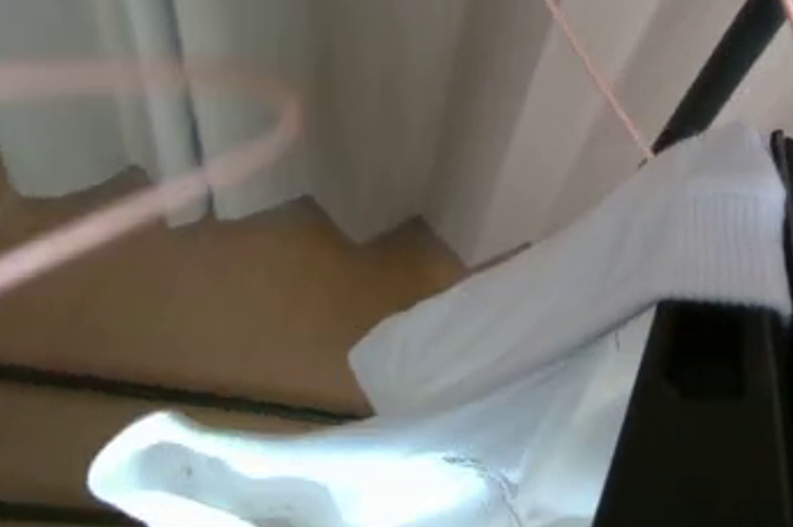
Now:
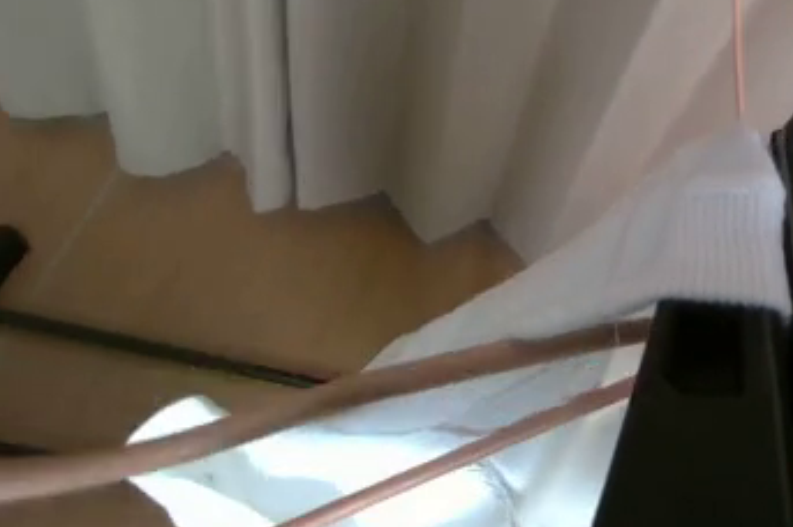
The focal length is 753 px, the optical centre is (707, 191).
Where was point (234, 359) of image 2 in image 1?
[160, 381]
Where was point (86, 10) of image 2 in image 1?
out of view
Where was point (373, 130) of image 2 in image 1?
[288, 134]
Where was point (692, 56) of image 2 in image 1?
[610, 40]
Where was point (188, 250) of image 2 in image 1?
[100, 272]
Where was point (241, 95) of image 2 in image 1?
[139, 107]
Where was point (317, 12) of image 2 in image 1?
[208, 16]
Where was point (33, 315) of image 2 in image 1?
out of view
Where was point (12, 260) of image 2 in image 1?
out of view
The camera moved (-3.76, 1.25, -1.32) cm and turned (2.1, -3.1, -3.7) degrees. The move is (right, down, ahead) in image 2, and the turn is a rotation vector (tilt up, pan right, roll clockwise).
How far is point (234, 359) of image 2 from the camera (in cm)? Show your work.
In image 1: (160, 381)
Lens distortion: too large to triangulate
Depth by eye ~ 109.6 cm
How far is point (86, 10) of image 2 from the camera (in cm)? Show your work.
In image 1: out of view, so can't triangulate
Depth by eye ~ 88.3 cm
